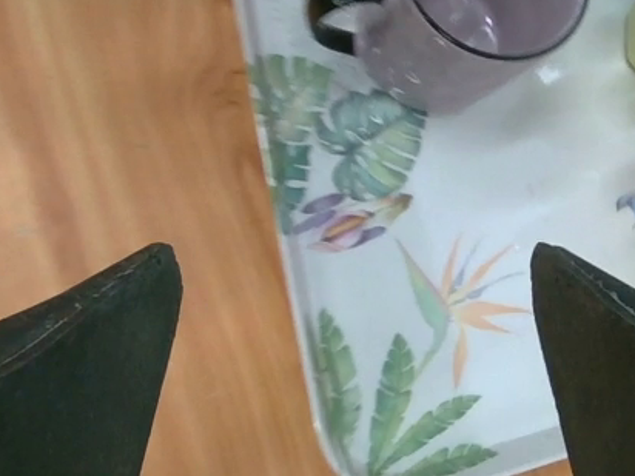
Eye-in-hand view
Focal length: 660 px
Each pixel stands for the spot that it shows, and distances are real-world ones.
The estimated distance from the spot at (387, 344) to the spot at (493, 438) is 3 in.
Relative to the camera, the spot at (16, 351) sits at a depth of 4 in.
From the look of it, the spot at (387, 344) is 13 in from the camera.
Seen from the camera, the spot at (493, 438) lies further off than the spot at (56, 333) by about 9 in.
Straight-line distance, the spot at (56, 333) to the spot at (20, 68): 10 in.
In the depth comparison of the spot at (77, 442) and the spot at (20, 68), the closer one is the spot at (77, 442).
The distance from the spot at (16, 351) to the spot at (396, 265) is 10 in.
